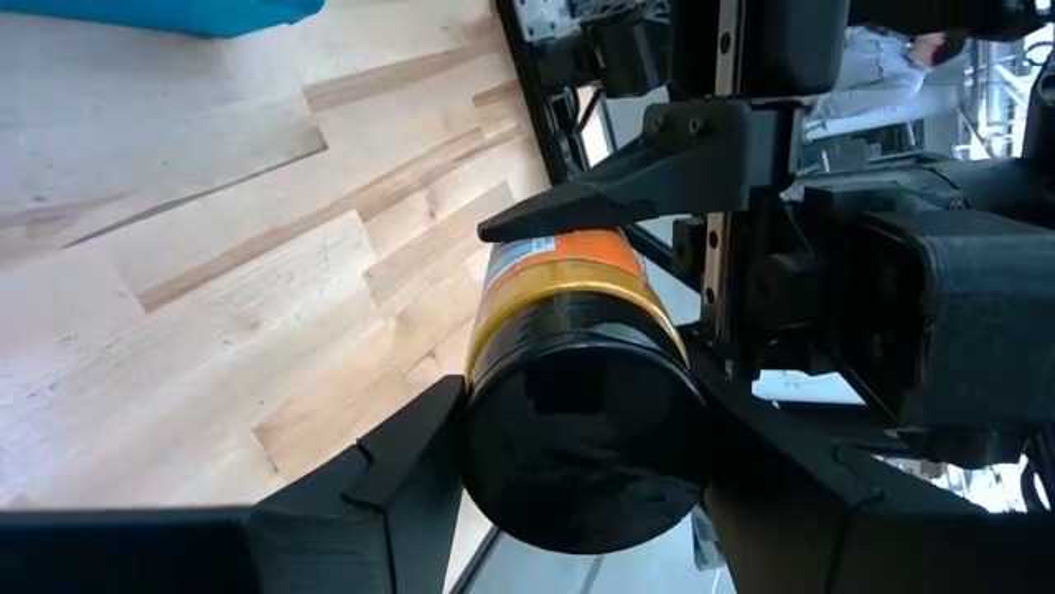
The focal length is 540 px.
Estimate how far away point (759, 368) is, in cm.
18.1
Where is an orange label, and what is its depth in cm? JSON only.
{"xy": [595, 245], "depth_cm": 13.6}
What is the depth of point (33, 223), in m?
0.239
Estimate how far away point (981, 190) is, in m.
0.175
